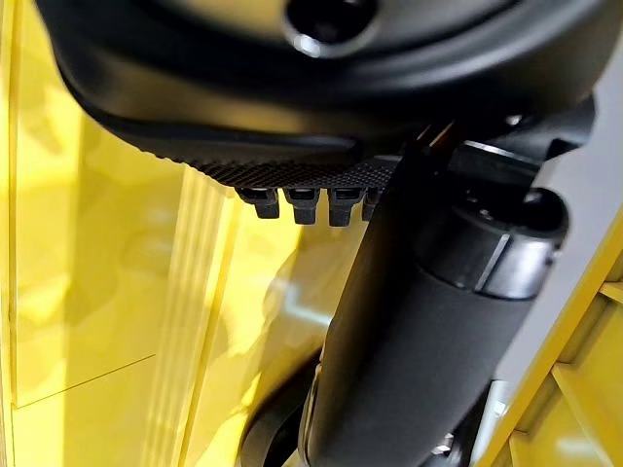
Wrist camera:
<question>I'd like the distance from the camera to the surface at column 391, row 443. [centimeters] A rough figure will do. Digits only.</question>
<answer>8</answer>
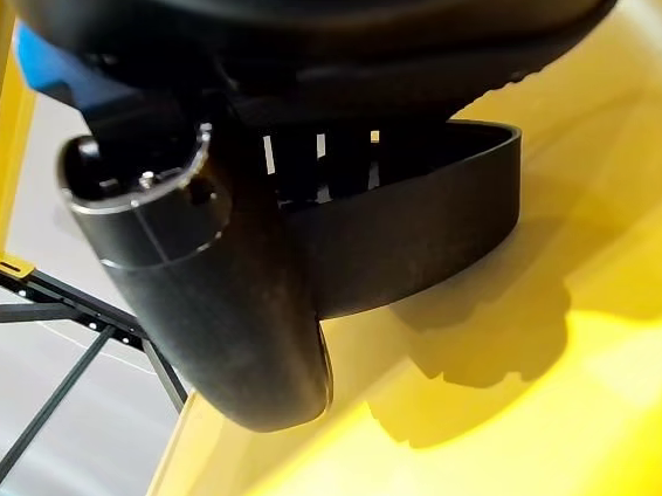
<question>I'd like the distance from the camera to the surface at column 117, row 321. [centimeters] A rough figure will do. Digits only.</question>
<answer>70</answer>
